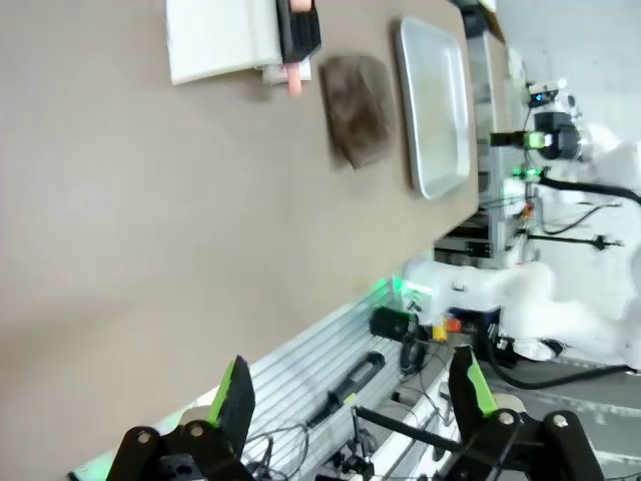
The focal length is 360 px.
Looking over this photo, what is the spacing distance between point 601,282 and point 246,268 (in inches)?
147.62

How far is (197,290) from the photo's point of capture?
363 mm

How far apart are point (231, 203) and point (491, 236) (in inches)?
74.04

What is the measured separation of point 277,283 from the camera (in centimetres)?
44.9

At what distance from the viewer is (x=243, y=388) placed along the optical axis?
0.390 ft

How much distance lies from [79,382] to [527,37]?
3.910 metres

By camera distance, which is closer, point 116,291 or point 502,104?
point 116,291

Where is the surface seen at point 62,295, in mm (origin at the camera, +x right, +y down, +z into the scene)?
(-223, 42, 256)

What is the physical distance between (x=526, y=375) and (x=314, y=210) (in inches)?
151.33

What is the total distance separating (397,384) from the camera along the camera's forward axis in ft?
3.410

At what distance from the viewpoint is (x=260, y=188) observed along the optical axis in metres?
0.413

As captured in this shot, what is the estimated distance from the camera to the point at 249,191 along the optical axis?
1.318 ft

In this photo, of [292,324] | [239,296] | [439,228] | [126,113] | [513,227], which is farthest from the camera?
[513,227]

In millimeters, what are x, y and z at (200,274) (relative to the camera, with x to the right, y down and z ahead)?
(-126, 29, 365)

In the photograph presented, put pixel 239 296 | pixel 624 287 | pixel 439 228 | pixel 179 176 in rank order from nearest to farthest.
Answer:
pixel 179 176 < pixel 239 296 < pixel 439 228 < pixel 624 287

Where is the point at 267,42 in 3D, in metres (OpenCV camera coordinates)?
(-0.046, -0.177, 0.281)

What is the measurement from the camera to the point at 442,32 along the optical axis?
68.4cm

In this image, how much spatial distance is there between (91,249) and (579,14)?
385.2 cm

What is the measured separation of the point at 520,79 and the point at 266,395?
244.8 cm

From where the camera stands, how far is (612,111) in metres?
2.372

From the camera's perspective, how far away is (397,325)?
2.780 feet

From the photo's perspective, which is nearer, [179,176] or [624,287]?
[179,176]

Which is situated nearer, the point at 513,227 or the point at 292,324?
the point at 292,324
